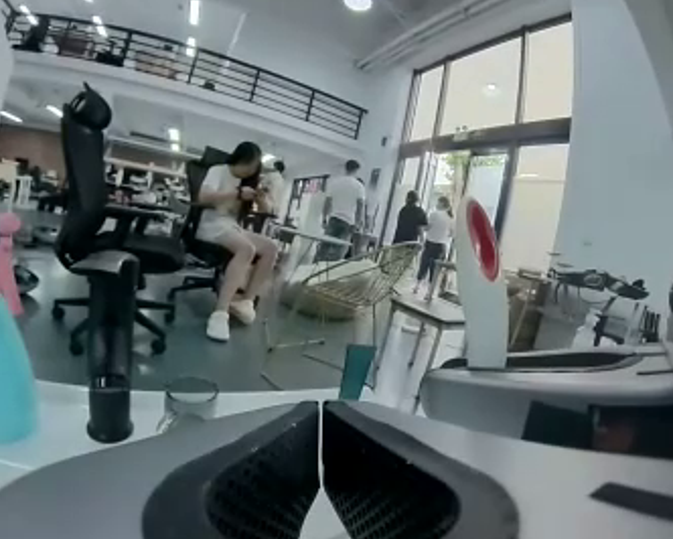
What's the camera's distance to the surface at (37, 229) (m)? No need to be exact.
Close to 2.32 meters.
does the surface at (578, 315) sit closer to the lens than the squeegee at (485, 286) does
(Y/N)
N
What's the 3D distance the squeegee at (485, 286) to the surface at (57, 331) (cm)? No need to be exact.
Somewhere around 163 centimeters.
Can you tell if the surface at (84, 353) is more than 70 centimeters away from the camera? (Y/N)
Y
